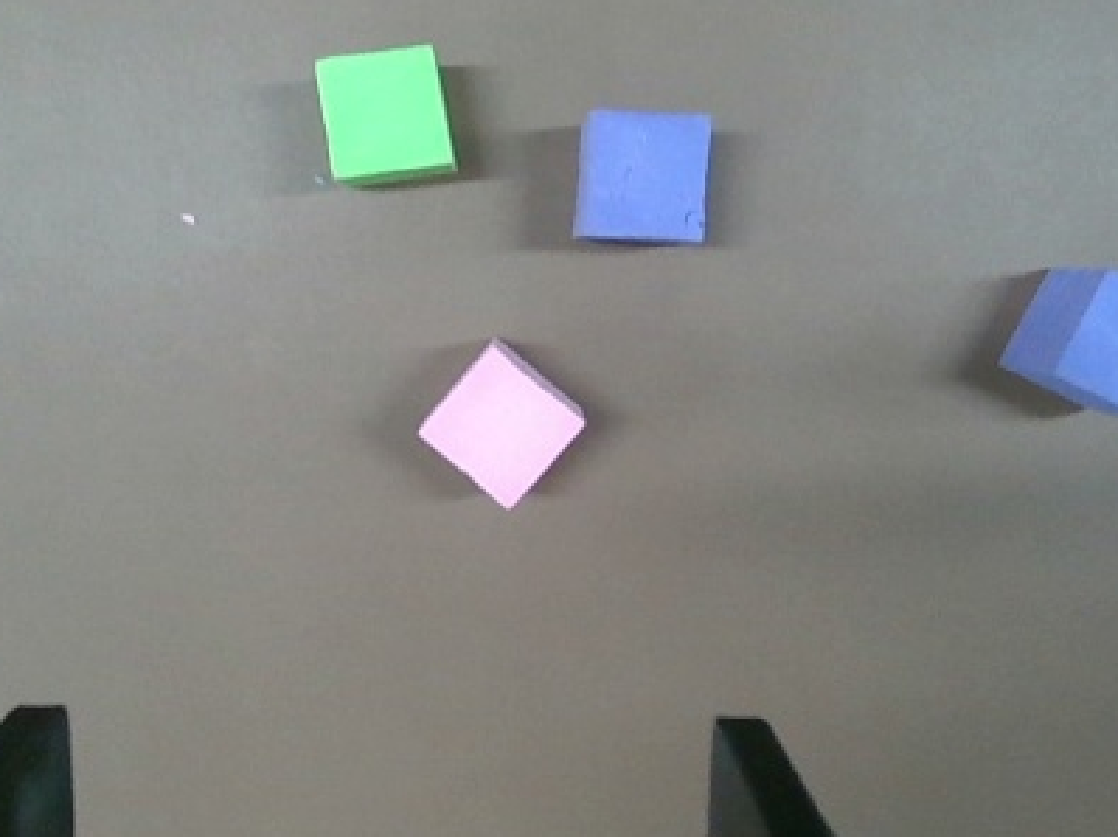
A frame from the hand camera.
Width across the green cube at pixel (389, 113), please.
approximately 61 millimeters
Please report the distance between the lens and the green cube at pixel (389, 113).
approximately 537 millimeters
